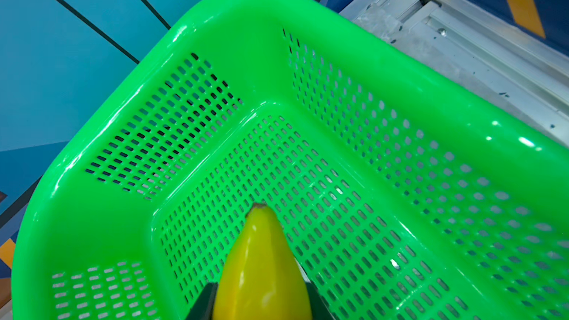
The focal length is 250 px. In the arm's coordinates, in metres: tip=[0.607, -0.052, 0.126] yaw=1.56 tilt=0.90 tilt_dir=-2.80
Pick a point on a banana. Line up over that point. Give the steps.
Banana: pixel (258, 245)
Going straight down, the gripper lands at: (261, 296)
Gap right in the image ≈ 0.008 m
Gap up in the image ≈ 0.016 m
Image right, in the arm's axes = (cos(yaw), sin(yaw)) = (cos(1.56), sin(1.56)) = (0.011, 1.000)
Image up, in the arm's axes = (-sin(yaw), cos(yaw)) = (-1.000, 0.011)
Move = gap right × image right + gap up × image up = 0.008 × (0.011, 1.000) + 0.016 × (-1.000, 0.011) = (-0.016, 0.008) m
New position = tip + move = (0.607, -0.052) + (-0.016, 0.008) = (0.591, -0.044) m
Distance to move = √((-0.016)² + 0.008²) = 0.018 m
Already lined up (within 0.02 m)? 0.018 < 0.02, so yes
